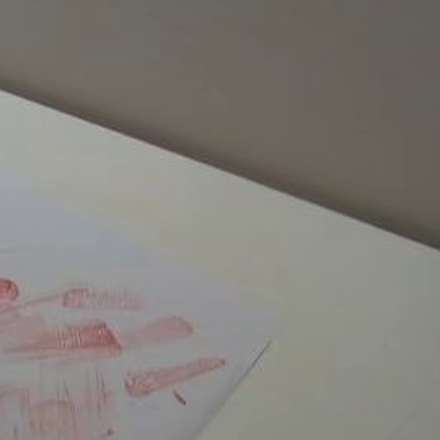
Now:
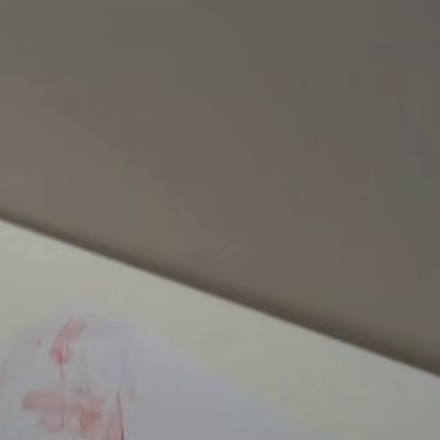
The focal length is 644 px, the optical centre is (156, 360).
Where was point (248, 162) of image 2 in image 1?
out of view
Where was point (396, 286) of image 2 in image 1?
[129, 57]
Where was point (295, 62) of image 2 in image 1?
out of view
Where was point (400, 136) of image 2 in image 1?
out of view
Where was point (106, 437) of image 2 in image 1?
out of view
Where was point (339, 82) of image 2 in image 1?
out of view
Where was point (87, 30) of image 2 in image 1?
out of view
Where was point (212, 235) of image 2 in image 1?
out of view
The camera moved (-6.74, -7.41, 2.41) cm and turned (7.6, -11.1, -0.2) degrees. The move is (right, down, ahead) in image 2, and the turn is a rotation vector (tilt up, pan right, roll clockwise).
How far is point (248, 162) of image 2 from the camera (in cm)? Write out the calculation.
Match in image 1: out of view, so can't triangulate
Depth by eye ≈ 32.2 cm
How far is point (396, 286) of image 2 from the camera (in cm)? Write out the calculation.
Match in image 1: (129, 57)
Lens distortion: small
Corrected for the turn = (129, 57) rotated by (-7.6, 11.1, 0.2) degrees = (254, 153)
Disparity in x = 254 − 396 = -142 px
Pixels from centre = 254 − 156 = 98 px
Depth = (focal length × move right − pixels from centre × move ahead) / disparity = (644 × (-6.74) − 98 × 2.41) / (-142) = (-4340.56 − 236.18) / (-142) = -4576.74 / (-142) = 32.2 cm
